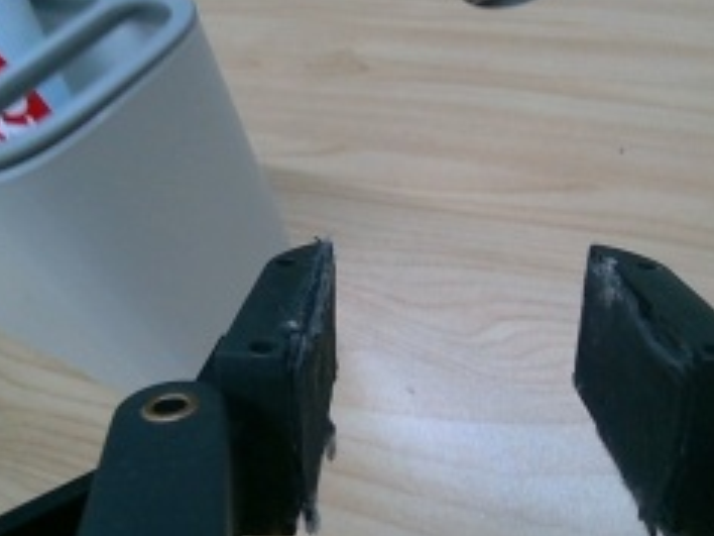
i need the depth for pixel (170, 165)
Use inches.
About 6.6 in.
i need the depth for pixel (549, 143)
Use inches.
About 10.7 in.
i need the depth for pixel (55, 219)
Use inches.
About 5.9 in.
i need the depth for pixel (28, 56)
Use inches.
About 6.7 in.
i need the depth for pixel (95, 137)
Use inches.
About 5.8 in.
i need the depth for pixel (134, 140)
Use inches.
About 6.1 in.
